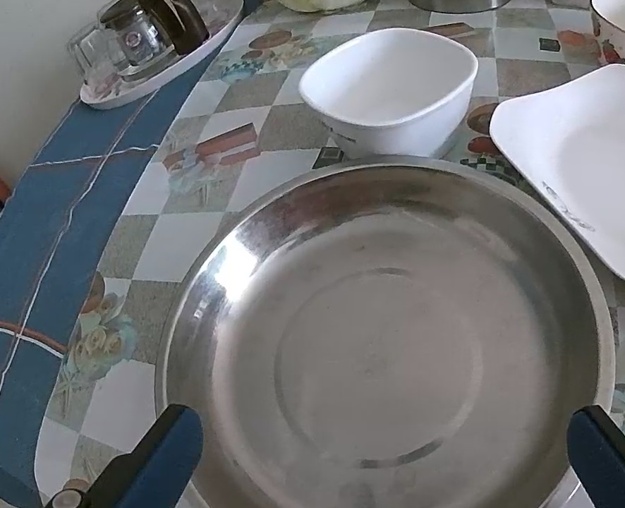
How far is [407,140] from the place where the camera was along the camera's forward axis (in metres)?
0.249

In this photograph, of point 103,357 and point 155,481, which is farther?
point 103,357

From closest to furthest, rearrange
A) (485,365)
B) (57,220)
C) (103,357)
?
(485,365)
(103,357)
(57,220)

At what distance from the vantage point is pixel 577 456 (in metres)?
0.082

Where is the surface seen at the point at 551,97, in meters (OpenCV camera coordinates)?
(0.166, -0.117, 0.261)

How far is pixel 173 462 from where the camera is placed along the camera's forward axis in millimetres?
88

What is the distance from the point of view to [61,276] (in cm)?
35.6

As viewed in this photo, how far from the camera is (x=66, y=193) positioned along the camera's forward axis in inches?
17.02

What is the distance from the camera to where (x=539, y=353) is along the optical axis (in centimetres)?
19.7

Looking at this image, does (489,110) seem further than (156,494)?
Yes

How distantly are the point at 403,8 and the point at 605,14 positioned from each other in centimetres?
23.3

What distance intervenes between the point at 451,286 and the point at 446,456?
9.5 centimetres

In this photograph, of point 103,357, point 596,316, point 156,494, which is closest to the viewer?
point 156,494

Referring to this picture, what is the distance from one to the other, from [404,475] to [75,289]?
11.94 inches

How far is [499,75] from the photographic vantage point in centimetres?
32.4

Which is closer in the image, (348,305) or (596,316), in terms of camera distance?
(596,316)

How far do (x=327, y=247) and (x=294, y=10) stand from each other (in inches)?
13.88

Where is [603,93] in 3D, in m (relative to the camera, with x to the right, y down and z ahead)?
(0.213, -0.128, 0.257)

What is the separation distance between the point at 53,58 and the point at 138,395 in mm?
863

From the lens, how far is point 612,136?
249 mm

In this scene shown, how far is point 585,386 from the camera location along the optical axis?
0.525ft

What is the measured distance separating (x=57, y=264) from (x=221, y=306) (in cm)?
22.3

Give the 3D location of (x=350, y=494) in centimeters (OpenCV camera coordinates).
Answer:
(1.6, 11.8, 18.9)
